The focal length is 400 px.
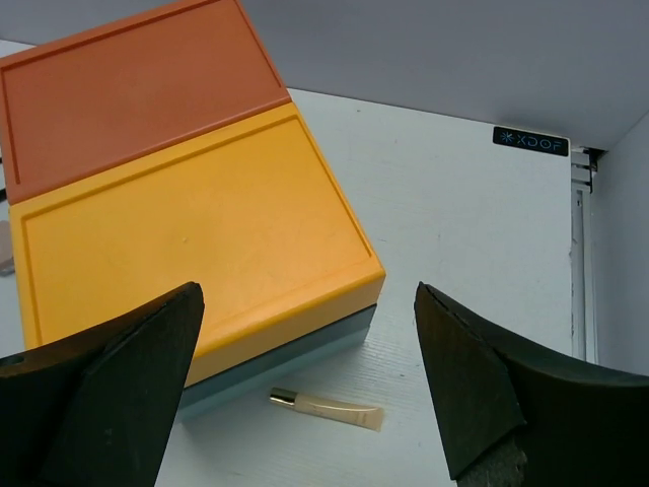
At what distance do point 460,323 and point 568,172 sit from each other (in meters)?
0.57

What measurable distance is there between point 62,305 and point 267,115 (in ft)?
0.66

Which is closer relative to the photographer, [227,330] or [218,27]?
[227,330]

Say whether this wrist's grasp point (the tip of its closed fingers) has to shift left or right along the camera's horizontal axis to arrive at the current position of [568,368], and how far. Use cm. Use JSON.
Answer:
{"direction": "right", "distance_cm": 5.2}

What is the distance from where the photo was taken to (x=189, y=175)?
29.8cm

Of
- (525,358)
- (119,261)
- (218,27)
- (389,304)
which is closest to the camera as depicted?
(525,358)

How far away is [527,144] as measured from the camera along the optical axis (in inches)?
23.14

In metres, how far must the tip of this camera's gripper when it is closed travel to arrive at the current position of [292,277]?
0.12

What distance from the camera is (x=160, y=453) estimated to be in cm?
11.4

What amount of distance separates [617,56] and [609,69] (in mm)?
18

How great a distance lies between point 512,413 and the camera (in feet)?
0.25

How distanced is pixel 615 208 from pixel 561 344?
0.22m

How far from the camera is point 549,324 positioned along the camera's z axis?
48.0cm

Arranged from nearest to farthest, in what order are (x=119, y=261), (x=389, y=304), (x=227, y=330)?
(x=227, y=330) → (x=119, y=261) → (x=389, y=304)

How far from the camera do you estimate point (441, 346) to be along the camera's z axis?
119mm

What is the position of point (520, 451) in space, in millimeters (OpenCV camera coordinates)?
(36, 38, 73)

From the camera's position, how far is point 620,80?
0.50m

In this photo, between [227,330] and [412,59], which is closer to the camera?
[227,330]

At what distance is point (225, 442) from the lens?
1.428ft

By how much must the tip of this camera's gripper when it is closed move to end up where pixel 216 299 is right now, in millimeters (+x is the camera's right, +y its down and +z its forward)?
(-64, 16, 109)

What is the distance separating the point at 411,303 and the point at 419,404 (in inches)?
4.60

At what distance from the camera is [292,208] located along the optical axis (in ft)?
0.93

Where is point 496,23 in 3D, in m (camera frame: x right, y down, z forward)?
(0.206, -0.271, 0.472)

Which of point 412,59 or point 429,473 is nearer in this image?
point 429,473

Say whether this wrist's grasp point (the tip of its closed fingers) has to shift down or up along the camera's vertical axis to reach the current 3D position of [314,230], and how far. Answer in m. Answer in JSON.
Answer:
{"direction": "up", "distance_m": 0.029}

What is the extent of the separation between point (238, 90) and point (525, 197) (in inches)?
16.58

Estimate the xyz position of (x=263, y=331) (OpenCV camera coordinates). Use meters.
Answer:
(-0.041, 0.054, 0.264)
